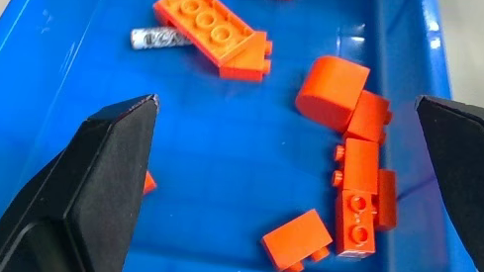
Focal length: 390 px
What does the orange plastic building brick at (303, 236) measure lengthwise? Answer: Probably 2.9 cm.
